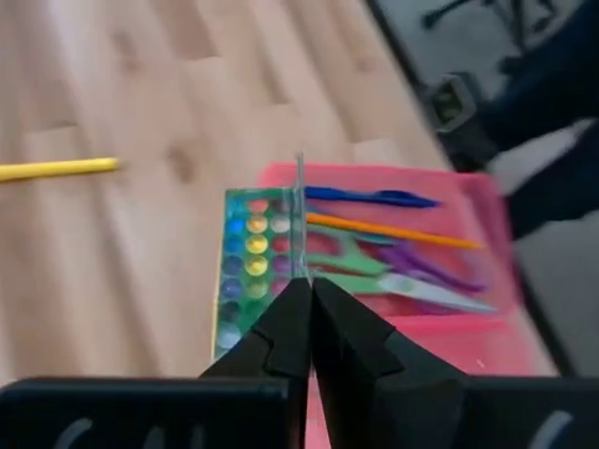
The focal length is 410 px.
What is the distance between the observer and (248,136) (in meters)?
0.359

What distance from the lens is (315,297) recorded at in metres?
0.091

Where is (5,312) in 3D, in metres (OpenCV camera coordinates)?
(-0.199, 0.060, 0.260)

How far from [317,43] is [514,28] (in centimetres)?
164.7

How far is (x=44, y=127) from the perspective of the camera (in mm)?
308

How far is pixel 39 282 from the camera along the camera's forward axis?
0.272m

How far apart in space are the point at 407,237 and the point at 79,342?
0.275 metres

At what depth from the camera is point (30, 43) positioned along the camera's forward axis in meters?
0.327

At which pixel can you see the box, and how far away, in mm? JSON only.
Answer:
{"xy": [256, 270], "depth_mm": 127}

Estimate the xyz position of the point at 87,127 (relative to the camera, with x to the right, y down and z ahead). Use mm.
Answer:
(-172, -78, 318)

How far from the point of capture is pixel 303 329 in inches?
2.90

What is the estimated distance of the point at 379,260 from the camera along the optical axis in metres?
0.353

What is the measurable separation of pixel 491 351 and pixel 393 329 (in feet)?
1.089

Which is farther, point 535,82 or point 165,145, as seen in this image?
point 535,82

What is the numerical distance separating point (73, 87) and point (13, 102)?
46mm

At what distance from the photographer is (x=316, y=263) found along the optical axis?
33.4cm

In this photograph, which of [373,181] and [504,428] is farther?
[373,181]

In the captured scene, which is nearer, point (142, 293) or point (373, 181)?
point (142, 293)

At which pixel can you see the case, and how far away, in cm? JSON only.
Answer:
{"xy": [426, 237], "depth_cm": 37.1}
